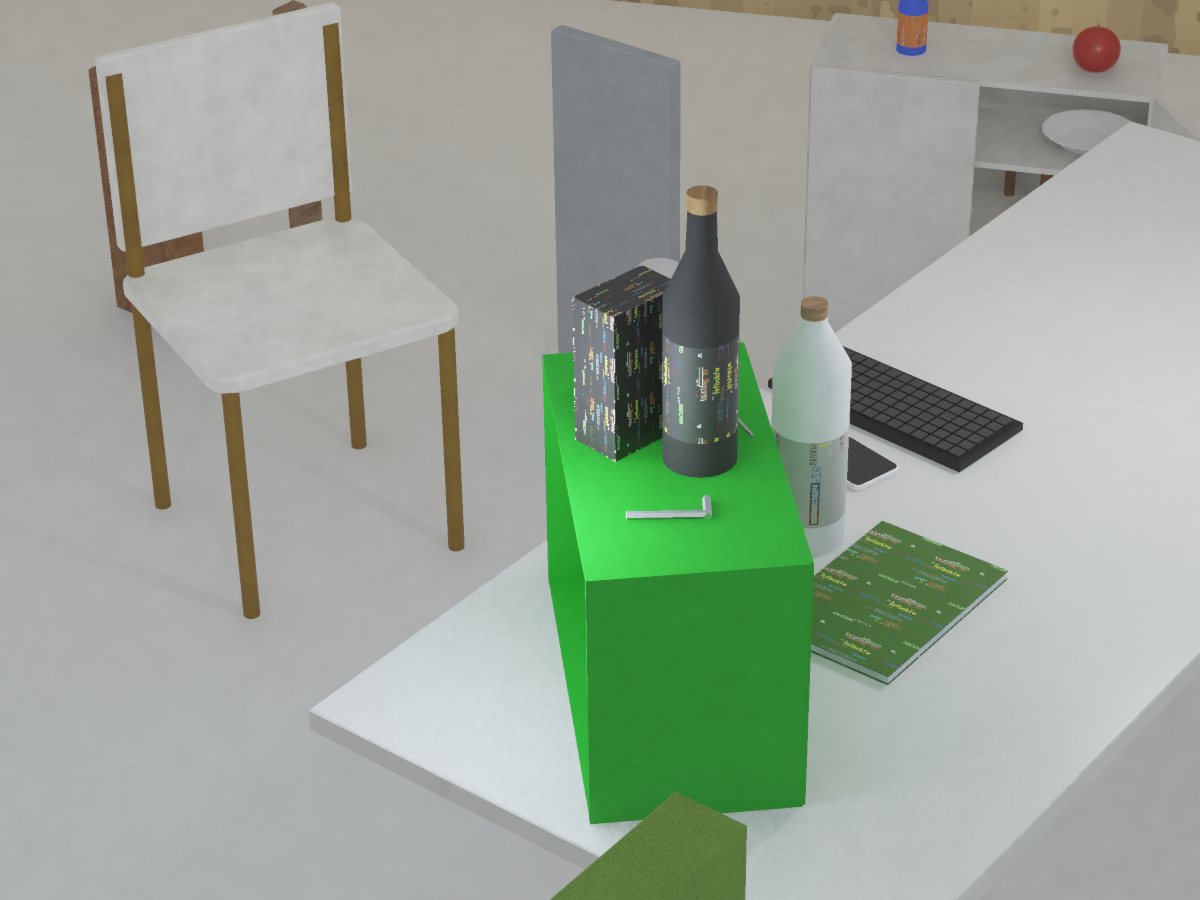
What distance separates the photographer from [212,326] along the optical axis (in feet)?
14.410

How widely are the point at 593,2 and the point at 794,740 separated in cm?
415.3

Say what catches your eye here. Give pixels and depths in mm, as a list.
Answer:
- hex key (674, 514): 2685 mm

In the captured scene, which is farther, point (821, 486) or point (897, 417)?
point (897, 417)

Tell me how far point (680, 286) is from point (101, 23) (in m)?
4.209

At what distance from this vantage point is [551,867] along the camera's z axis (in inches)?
156.29

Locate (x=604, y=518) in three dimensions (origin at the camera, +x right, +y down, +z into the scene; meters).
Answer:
(0.004, 0.067, 2.692)

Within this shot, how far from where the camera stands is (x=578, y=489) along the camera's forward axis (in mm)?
2736

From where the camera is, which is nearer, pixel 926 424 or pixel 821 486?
pixel 821 486

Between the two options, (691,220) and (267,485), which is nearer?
(691,220)

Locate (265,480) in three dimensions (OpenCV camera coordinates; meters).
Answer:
(-0.593, 0.054, 4.854)

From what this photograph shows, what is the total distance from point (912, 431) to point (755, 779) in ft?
2.404

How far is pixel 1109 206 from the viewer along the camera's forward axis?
3.889 meters

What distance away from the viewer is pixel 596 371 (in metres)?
2.742

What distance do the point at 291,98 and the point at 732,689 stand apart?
6.960 ft

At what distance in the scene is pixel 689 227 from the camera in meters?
2.634

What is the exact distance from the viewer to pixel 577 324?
273.6 centimetres

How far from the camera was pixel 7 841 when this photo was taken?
403.3 centimetres
